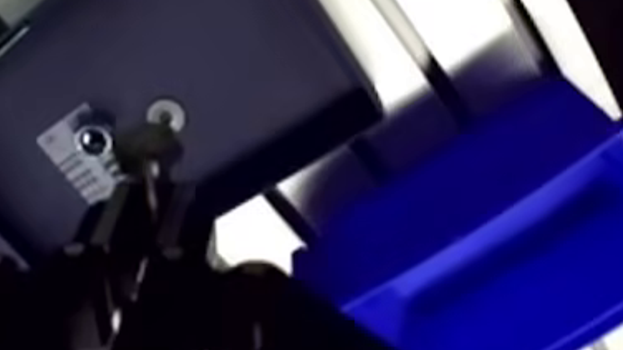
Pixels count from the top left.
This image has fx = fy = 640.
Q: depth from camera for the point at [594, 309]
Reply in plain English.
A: The camera sees the point at [594, 309] at a depth of 290 mm.
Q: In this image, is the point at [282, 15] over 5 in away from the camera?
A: yes
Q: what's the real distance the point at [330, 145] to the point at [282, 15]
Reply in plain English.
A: Going straight from the point at [330, 145] to the point at [282, 15] covers 61 mm.
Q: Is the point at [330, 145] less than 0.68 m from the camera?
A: yes
